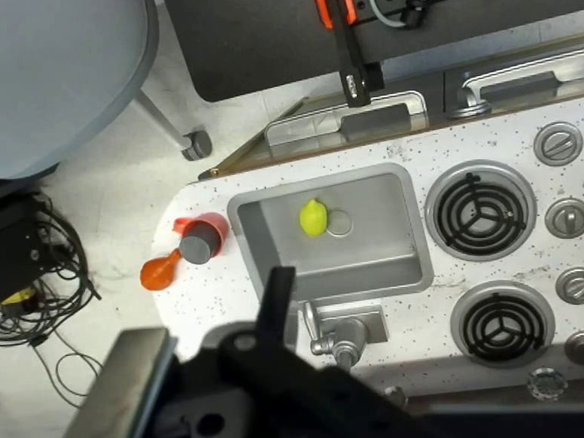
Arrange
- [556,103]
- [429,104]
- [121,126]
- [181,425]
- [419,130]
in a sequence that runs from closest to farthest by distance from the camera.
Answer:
[181,425], [556,103], [419,130], [429,104], [121,126]

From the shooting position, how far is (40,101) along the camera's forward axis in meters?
0.89

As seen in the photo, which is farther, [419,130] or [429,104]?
[429,104]

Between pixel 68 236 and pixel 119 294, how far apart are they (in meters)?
0.21

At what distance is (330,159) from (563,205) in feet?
0.94

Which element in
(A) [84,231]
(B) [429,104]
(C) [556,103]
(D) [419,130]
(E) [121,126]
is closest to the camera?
(C) [556,103]

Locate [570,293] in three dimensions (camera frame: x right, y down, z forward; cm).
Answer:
(35.3, 9.6, 66.7)

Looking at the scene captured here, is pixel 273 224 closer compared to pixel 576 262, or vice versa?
pixel 576 262

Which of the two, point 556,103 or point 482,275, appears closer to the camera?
point 556,103

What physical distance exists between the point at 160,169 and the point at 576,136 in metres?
1.04

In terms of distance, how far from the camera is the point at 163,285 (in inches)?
30.98

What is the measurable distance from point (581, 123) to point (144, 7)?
59.5 centimetres

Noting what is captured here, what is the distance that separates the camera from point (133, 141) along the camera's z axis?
55.25 inches

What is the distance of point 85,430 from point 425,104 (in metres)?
0.72

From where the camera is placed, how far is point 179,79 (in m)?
1.30

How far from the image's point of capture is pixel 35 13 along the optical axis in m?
0.83

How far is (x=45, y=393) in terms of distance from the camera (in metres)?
1.77

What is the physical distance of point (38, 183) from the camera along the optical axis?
151.3cm

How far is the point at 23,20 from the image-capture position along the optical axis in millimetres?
836

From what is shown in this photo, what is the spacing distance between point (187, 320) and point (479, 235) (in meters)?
0.45

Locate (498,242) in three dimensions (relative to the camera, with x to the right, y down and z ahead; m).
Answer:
(0.257, 0.030, 0.664)

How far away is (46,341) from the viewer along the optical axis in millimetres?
1698

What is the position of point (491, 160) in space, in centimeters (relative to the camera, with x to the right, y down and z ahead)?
(23.9, -7.0, 63.8)
